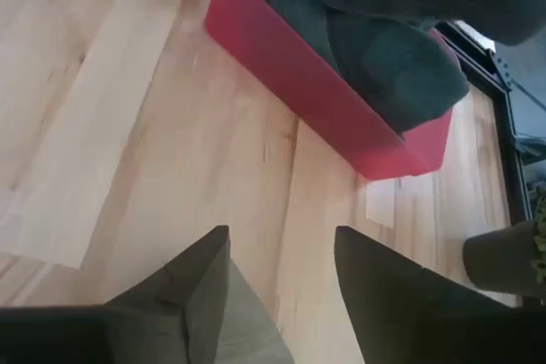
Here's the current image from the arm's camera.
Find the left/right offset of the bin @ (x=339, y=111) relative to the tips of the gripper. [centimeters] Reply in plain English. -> In the left-right direction, the bin @ (x=339, y=111) is displaced from the claw by 6 cm right.
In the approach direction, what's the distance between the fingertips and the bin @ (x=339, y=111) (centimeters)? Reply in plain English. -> The axial distance from the jaws to the bin @ (x=339, y=111) is 20 cm.
